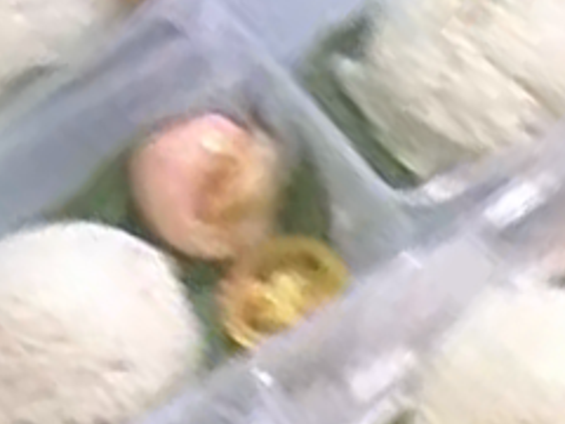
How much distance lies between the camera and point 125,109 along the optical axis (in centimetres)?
56.5

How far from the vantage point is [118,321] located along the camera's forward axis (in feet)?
1.623

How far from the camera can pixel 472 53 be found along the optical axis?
0.550 meters

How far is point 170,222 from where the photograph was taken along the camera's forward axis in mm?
536

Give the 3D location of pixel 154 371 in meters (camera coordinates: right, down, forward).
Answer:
(-0.038, 0.047, 0.494)

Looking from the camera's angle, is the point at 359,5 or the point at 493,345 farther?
the point at 359,5

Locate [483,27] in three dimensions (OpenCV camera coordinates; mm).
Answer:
(66, -61, 549)

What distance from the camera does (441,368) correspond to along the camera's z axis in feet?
1.636

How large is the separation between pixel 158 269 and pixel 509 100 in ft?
0.416

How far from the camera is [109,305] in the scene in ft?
1.629

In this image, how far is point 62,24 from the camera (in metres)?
0.576

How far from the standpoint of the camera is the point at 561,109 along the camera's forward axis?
53.9cm

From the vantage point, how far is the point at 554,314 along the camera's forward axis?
1.614 ft

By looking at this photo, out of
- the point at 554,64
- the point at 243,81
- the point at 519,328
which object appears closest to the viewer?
the point at 519,328

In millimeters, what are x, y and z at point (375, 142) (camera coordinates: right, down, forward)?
(32, -24, 579)

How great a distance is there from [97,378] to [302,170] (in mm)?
102

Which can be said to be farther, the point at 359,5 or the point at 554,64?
the point at 359,5

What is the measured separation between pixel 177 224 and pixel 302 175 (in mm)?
44

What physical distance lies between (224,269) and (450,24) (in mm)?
111

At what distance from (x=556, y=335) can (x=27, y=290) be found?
0.521 ft

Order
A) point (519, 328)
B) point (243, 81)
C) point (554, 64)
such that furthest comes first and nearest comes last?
point (243, 81) > point (554, 64) > point (519, 328)

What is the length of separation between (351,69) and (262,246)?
0.084 metres

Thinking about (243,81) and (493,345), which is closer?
(493,345)
